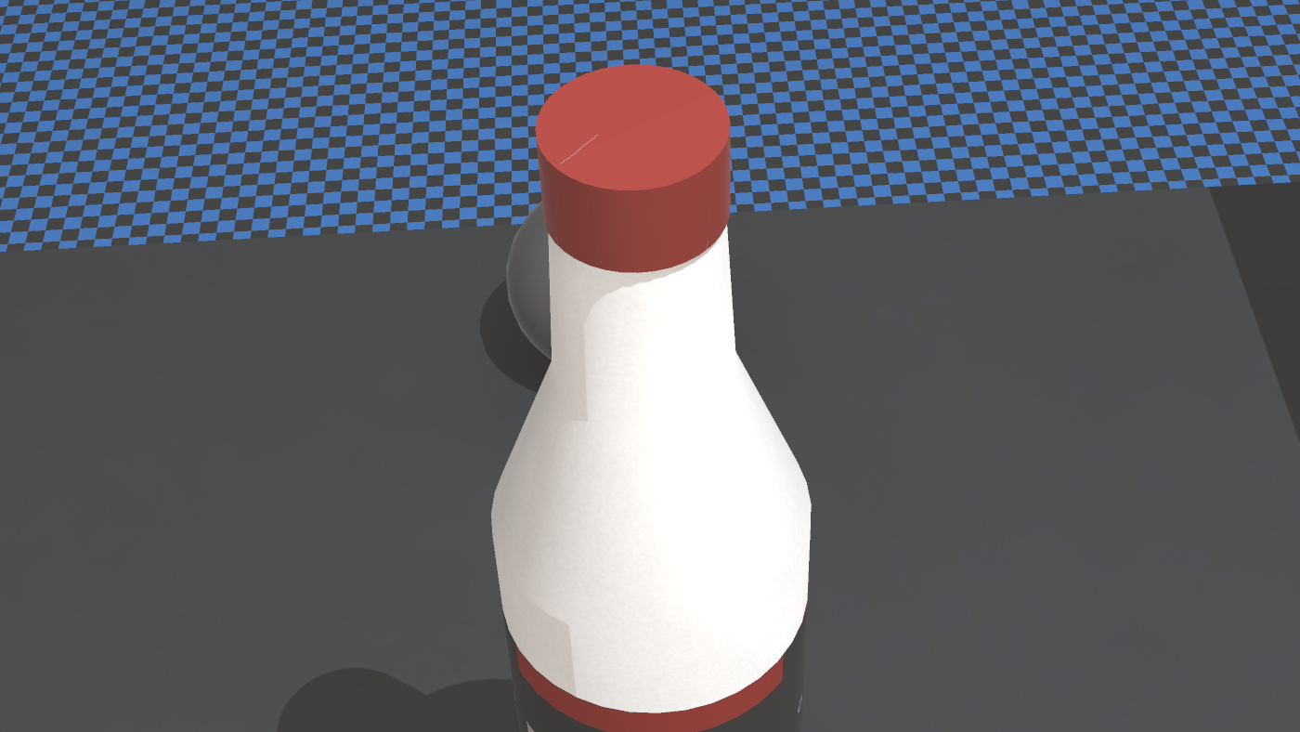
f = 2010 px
how far away is the surface at column 734, row 242 from the camera in this shot
Reply in plain English.
=> The depth of the surface at column 734, row 242 is 626 mm.
The bottle at column 648, row 441 — depth? Reply in plain English.
=> The distance between the lens and the bottle at column 648, row 441 is 337 mm.
Of the surface at column 521, row 253 and the surface at column 114, row 84, which has the smaller depth? Reply in plain English.
=> Comparing the surface at column 521, row 253 and the surface at column 114, row 84, the smaller distance from the camera belongs to the surface at column 521, row 253.
distance from camera to the surface at column 495, row 622? Reply in plain English.
=> From the lens, the surface at column 495, row 622 is about 529 mm away.
Find the depth of the surface at column 602, row 440. Reply in plain English.
=> The estimated depth of the surface at column 602, row 440 from the camera is 339 mm.
please estimate depth for the surface at column 989, row 228
Reply in plain English.
=> The surface at column 989, row 228 is at a depth of 627 mm.
